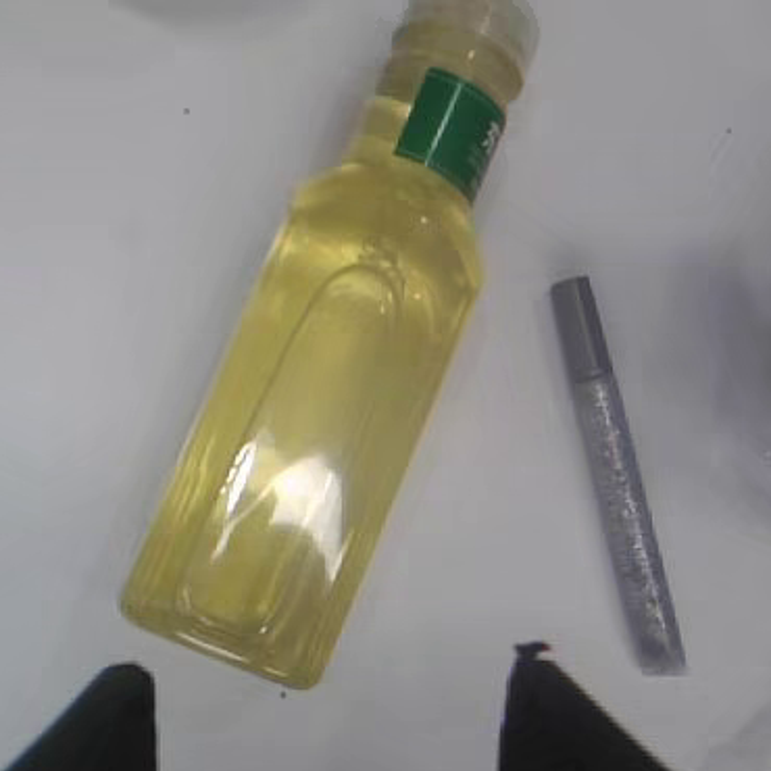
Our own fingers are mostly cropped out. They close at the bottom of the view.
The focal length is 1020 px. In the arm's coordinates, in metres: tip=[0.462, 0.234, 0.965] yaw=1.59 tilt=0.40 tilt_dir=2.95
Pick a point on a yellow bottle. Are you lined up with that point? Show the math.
Yellow bottle: at (309, 417)
Going straight down, the gripper lands at: (269, 601)
Gap right in the picture ~ 0.011 m
Gap up in the picture ~ 0.050 m
Picture right, in the arm's axes = (cos(yaw), sin(yaw)) = (cos(1.59), sin(1.59)) = (-0.019, 1.000)
Picture up, in the arm's axes = (-sin(yaw), cos(yaw)) = (-1.000, -0.019)
Move = gap right * picture right + gap up * picture up = 0.011 * (-0.019, 1.000) + 0.050 * (-1.000, -0.019) = (-0.050, 0.010) m
Target = tip + move = (0.462, 0.234) + (-0.050, 0.010) = (0.412, 0.244) m
Distance to move = sqrt((-0.050)**2 + 0.010**2) = 0.051 m
Lined up (within 0.02 m)? 0.051 >= 0.02, so no
